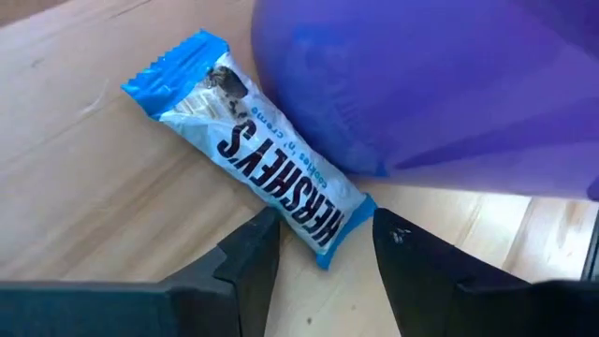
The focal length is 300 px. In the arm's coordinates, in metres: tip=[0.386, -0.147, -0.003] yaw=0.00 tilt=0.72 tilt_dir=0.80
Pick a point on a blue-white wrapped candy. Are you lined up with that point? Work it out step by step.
Blue-white wrapped candy: at (271, 160)
Going straight down, the gripper lands at: (329, 224)
Gap right in the image ≈ -0.026 m
Gap up in the image ≈ 0.020 m
Image right, in the arm's axes = (cos(yaw), sin(yaw)) = (cos(0.00), sin(0.00)) = (1.000, 0.000)
Image up, in the arm's axes = (-sin(yaw), cos(yaw)) = (0.000, 1.000)
Move = gap right × image right + gap up × image up = -0.026 × (1.000, 0.000) + 0.020 × (0.000, 1.000) = (-0.026, 0.020) m
Goal = tip + move = (0.386, -0.147) + (-0.026, 0.020) = (0.360, -0.127) m
Length of the move = √((-0.026)² + 0.020²) = 0.033 m
Lined up (within 0.02 m)? 0.033 ≥ 0.02, so no
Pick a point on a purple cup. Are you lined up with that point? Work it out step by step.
Purple cup: at (422, 76)
Going straight down, the gripper lands at: (329, 224)
Gap right in the image ≈ -0.014 m (measured in the arm's xy plane; from this camera angle, the point appears right of the landing spot)
Gap up in the image ≈ 0.031 m
Image right, in the arm's axes = (cos(yaw), sin(yaw)) = (cos(0.00), sin(0.00)) = (1.000, 0.000)
Image up, in the arm's axes = (-sin(yaw), cos(yaw)) = (0.000, 1.000)
Move = gap right × image right + gap up × image up = -0.014 × (1.000, 0.000) + 0.031 × (0.000, 1.000) = (-0.014, 0.031) m
Goal = tip + move = (0.386, -0.147) + (-0.014, 0.031) = (0.372, -0.116) m
Length of the move = √((-0.014)² + 0.031²) = 0.034 m
Lined up (within 0.02 m)? 0.034 ≥ 0.02, so no
